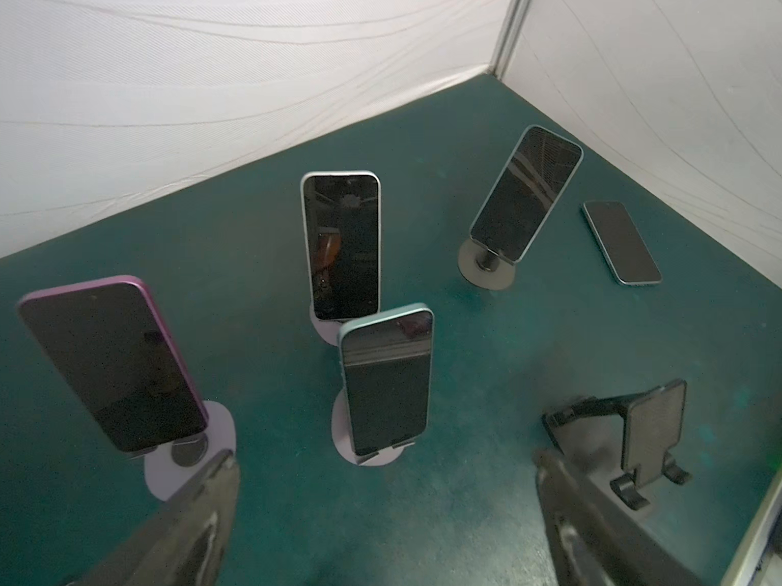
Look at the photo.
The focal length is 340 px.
1. Would the purple phone near (112, 363) make it through a 1 in-wide passage? Yes or no?
No
2. Distance of the silver-edged phone near (341, 247) from the lens, in inches?
12.9
